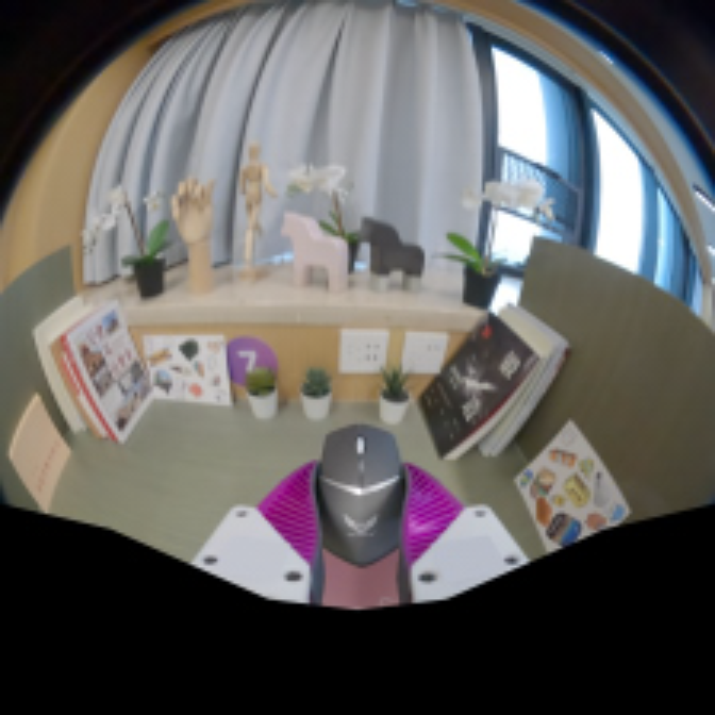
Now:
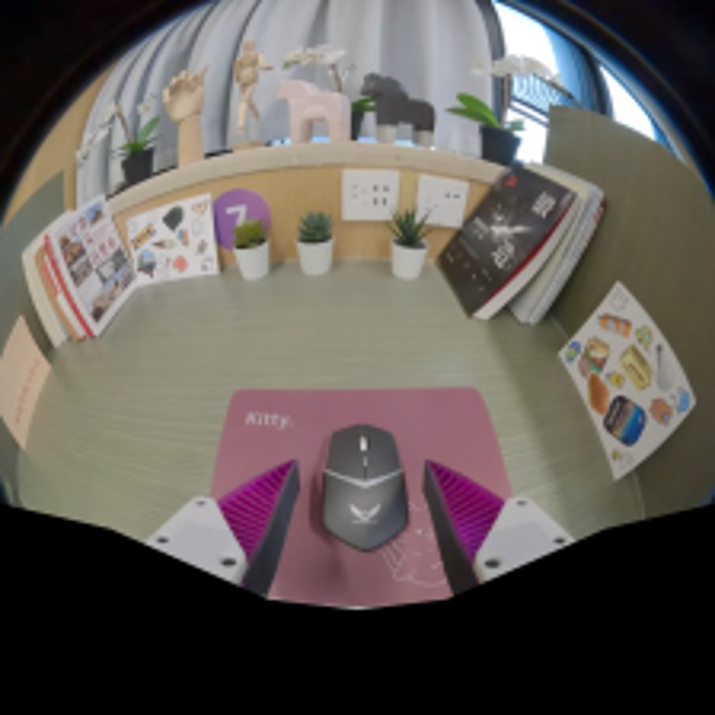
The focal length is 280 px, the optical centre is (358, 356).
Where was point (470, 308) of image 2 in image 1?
[442, 450]
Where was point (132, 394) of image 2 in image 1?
[171, 512]
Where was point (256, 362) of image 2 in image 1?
hidden
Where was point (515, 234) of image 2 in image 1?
[483, 391]
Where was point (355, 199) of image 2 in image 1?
[351, 355]
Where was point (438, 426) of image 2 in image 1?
hidden
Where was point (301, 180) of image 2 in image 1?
[305, 336]
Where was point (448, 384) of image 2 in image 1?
hidden
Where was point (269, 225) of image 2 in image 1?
[276, 372]
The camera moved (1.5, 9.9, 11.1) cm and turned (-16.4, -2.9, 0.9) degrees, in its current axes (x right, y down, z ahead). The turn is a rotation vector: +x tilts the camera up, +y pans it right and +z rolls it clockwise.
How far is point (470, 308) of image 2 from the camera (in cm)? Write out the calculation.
In image 1: (442, 450)
Lens distortion: too large to triangulate
Depth by eye ≈ 37.5 cm
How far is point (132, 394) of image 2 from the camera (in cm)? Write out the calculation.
In image 1: (171, 512)
Lens distortion: too large to triangulate
Depth by eye ≈ 25.8 cm
